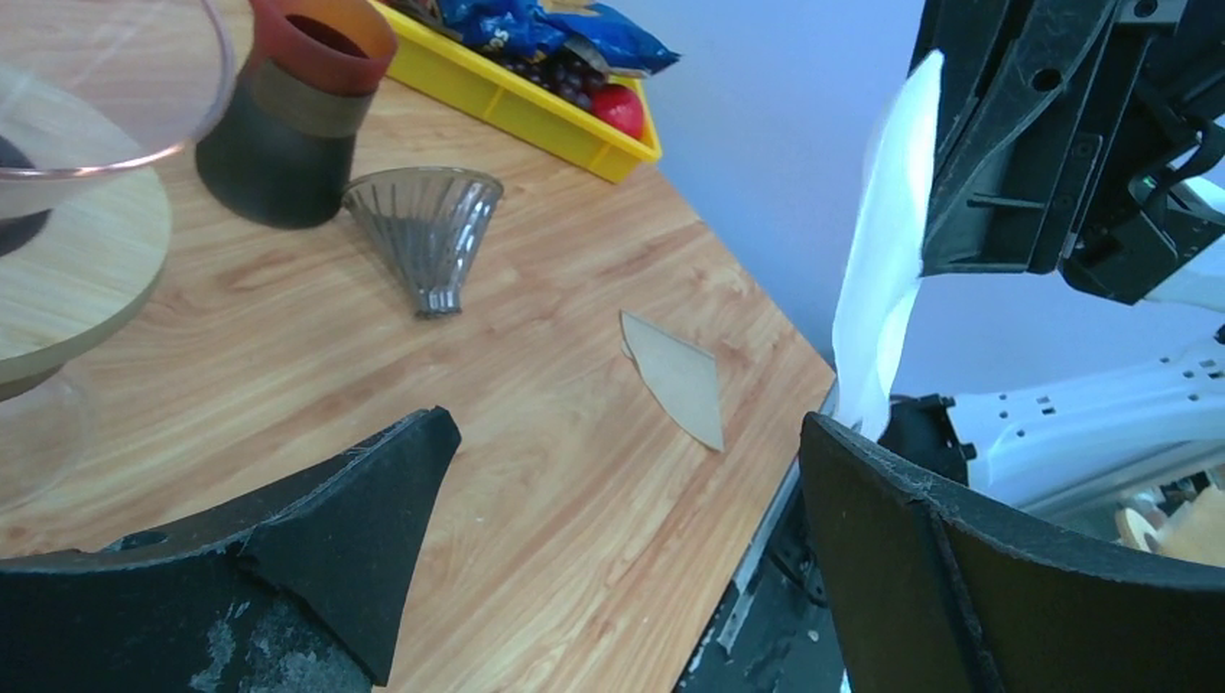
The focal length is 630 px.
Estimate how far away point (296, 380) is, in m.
0.35
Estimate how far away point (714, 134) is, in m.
0.81
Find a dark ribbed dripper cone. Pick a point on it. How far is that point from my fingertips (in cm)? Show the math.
Where the fingertips would meet: pixel (618, 425), depth ≈ 14.9 cm
Dark ribbed dripper cone: pixel (422, 208), depth ≈ 38.7 cm
Ahead = object depth − fingertip depth = 38.7 − 14.9 = 23.8 cm
Right of the fingertips ≈ -12.4 cm
Down from the fingertips ≈ -10.7 cm
Straight-line distance = √(ahead² + right² + down²) = √(23.8² + (-12.4)² + (-10.7)²) = 28.9 cm
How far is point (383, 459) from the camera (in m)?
0.11
